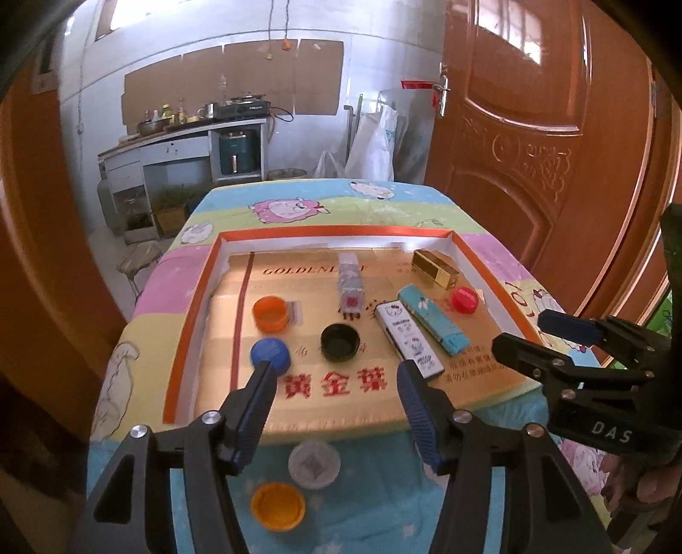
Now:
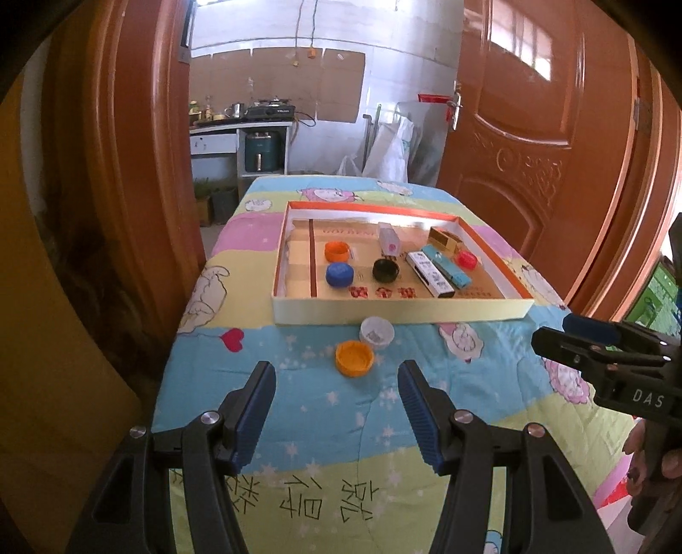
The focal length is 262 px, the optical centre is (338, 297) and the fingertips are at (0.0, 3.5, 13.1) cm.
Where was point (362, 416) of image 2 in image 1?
out of view
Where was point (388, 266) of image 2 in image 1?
[344, 332]
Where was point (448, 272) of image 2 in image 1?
[437, 331]
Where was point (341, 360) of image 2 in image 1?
[261, 510]
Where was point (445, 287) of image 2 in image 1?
[430, 365]
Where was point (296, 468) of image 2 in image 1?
out of view
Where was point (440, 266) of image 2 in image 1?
[425, 323]
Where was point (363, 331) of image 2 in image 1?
[292, 464]
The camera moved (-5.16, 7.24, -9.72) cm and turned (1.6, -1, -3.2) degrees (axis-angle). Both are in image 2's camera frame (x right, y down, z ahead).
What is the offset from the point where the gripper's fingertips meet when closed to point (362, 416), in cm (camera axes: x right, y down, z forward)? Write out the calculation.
In image 1: out of view, so can't triangulate
Depth by eye ≈ 17.5 cm
Right of the camera ≈ 1.8 cm
Down from the camera ≈ 8.5 cm
Offset = (right, down, depth) − fingertips = (1.8, 8.5, 17.5) − (0.0, 3.5, 13.1) = (1.8, 5.0, 4.4) cm
Would closing now pinch that exact spot? no
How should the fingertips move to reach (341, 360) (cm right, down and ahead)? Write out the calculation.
In image 1: (261, 510)
Lens distortion: too large to triangulate
Depth by eye ≈ 20.2 cm
Right of the camera = (x − centre x) × depth / focal length = (341 − 338) × 20.2 / 262 = 0.2 cm
Down from the camera = (y − centre y) × depth / focal length = (360 − 297) × 20.2 / 262 = 4.9 cm
Offset = (right, down, depth) − fingertips = (0.2, 4.9, 20.2) − (0.0, 3.5, 13.1) = (0.2, 1.4, 7.1) cm
Would closing now pinch that exact spot? no
